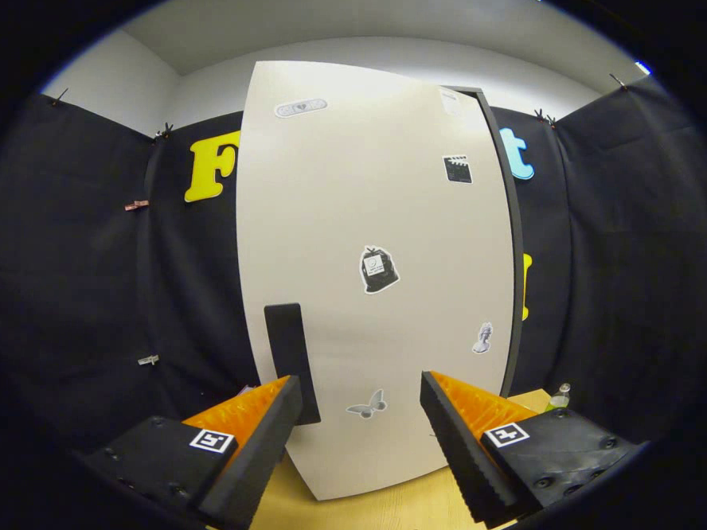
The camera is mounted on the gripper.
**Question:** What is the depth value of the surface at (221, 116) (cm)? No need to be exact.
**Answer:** The camera is 83 centimetres from the surface at (221, 116).

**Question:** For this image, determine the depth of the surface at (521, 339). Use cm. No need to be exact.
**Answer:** 85 centimetres from the camera.

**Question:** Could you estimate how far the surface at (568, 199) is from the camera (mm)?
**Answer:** Approximately 816 millimetres.

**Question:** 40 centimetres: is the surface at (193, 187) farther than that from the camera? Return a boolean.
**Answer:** True

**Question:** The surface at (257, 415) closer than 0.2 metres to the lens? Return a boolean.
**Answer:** True

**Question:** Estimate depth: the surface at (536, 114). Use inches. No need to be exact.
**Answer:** The camera is 32 inches from the surface at (536, 114).

